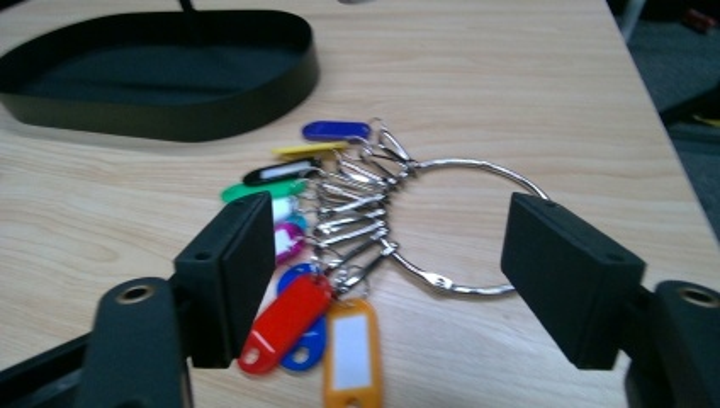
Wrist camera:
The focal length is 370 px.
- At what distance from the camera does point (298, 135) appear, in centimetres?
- Close to 24.6 cm.
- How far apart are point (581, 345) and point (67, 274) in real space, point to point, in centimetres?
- Close to 22.2 cm.
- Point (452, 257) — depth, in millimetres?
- Estimated at 169 mm.
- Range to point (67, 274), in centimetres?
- I'd say 18.5 cm.
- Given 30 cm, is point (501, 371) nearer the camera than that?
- yes
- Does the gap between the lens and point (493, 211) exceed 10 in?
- no
